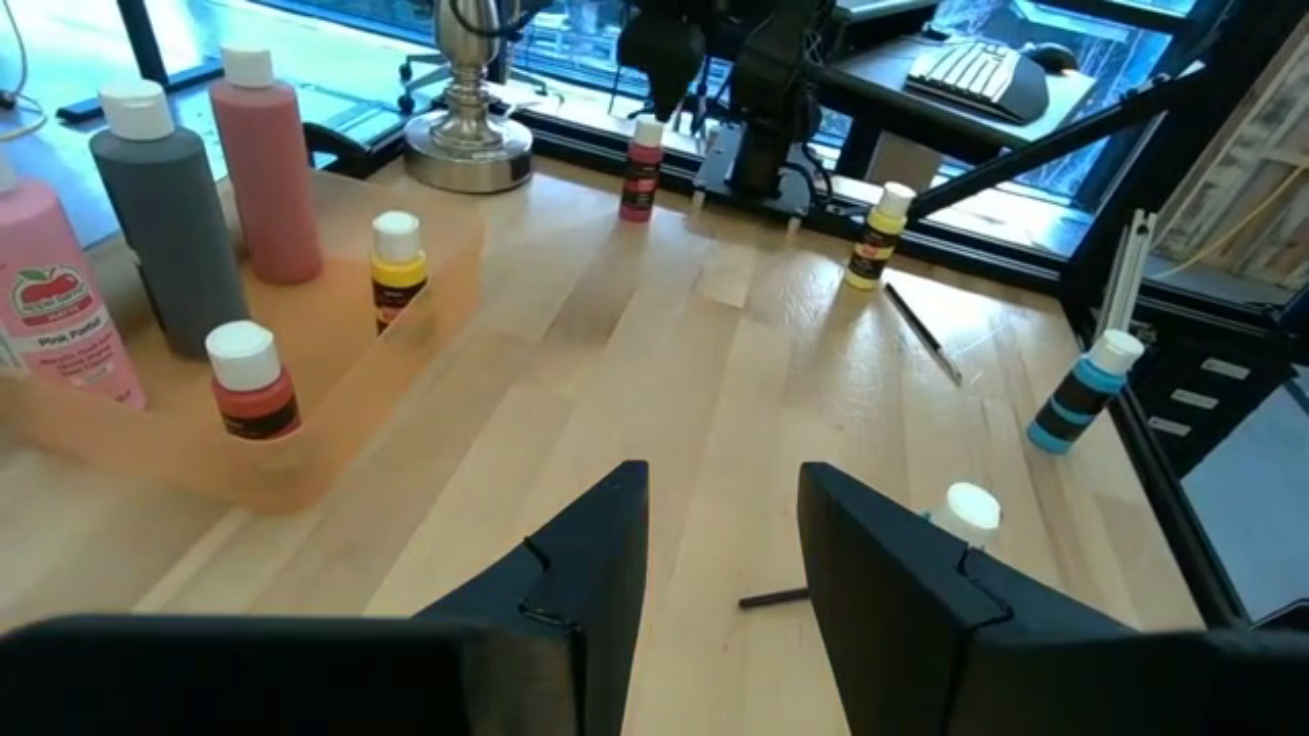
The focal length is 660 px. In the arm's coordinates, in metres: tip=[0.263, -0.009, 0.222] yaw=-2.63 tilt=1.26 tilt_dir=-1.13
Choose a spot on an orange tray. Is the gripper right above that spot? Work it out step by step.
Orange tray: at (166, 442)
Spot straight below the gripper: below the picture
Error right in the picture ≈ -0.216 m
Error up in the picture ≈ 0.155 m
Picture right, in the arm's axes = (cos(yaw), sin(yaw)) = (cos(-2.63), sin(-2.63)) = (-0.872, -0.490)
Picture up, in the arm's axes = (-sin(yaw), cos(yaw)) = (0.490, -0.872)
Move = error right · picture right + error up · picture up = -0.216 · (-0.872, -0.490) + 0.155 · (0.490, -0.872) = (0.264, -0.029) m
New position = tip + move = (0.263, -0.009) + (0.264, -0.029) = (0.527, -0.038) m
Distance to move = √(0.264² + (-0.029)²) = 0.266 m
Lined up (within 0.02 m)? 0.266 ≥ 0.02, so no
